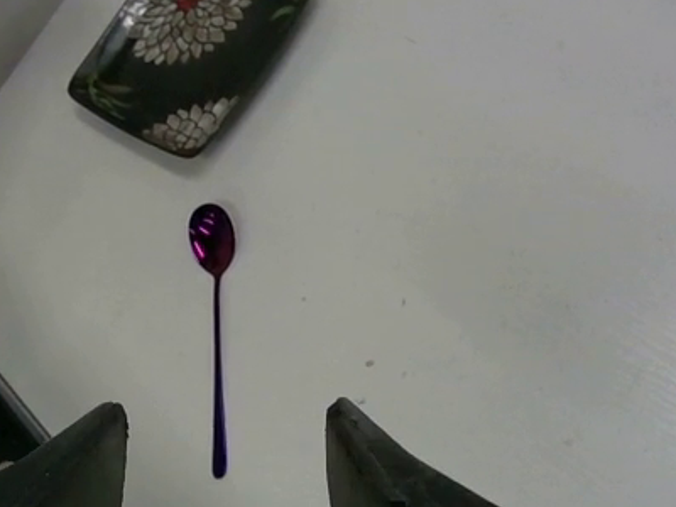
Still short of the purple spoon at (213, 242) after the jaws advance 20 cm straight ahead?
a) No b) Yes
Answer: b
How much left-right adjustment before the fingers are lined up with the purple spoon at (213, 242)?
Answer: left: 2.0 cm
